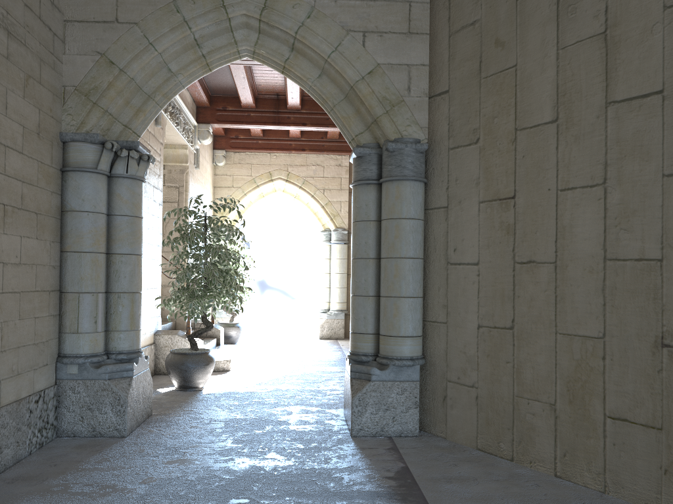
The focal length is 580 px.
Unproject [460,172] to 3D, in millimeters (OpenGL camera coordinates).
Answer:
(707, 611, -3324)

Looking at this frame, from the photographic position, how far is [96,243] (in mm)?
3365

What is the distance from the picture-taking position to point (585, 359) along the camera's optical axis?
2625mm

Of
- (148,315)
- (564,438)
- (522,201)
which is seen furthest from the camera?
(148,315)

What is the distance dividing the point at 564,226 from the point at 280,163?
6942 mm

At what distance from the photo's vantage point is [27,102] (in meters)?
2.92

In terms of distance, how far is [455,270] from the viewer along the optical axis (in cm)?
334

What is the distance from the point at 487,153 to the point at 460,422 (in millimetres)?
1501

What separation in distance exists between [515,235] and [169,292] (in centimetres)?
506

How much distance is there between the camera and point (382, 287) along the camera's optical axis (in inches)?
138

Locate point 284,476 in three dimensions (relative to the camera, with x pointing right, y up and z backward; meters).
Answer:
(-0.24, -0.92, -2.70)

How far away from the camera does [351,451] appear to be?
3121 millimetres

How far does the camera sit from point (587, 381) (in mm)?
2617

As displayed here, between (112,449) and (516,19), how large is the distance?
3.08 m

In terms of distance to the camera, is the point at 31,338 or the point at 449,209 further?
the point at 449,209

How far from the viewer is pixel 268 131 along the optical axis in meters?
9.05

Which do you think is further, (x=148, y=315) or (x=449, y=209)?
(x=148, y=315)

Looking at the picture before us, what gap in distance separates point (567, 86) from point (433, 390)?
5.95 ft

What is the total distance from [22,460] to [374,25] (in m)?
3.04

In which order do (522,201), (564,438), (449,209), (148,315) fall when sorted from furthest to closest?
(148,315) > (449,209) > (522,201) > (564,438)

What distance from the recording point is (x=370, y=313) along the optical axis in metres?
3.57

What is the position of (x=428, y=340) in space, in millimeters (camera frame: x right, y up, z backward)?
(560, -372, -3531)

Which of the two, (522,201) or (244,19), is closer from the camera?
(522,201)
